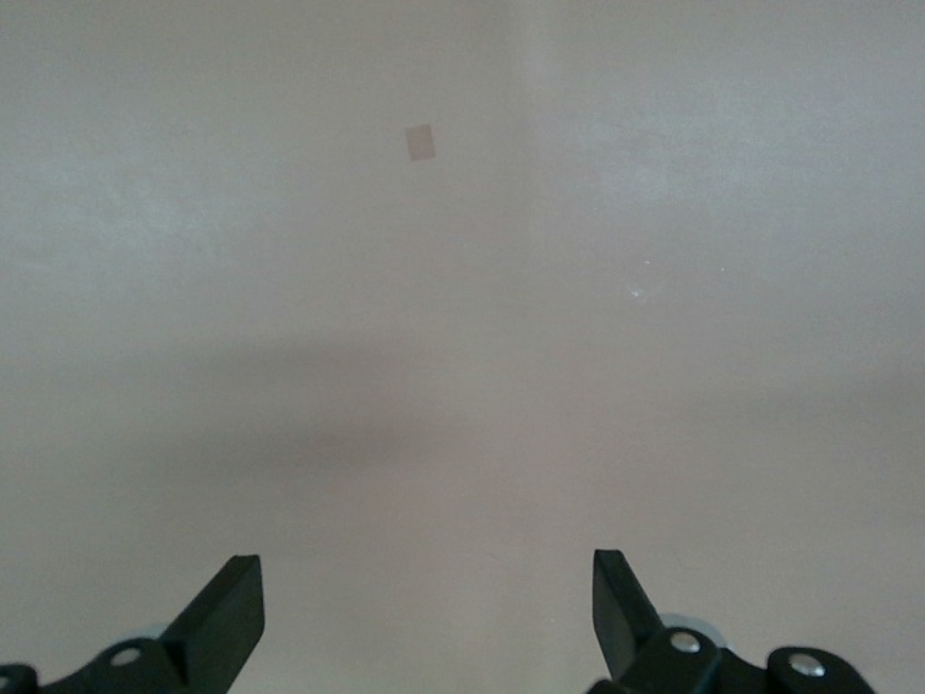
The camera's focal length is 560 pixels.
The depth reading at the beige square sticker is 507 mm.
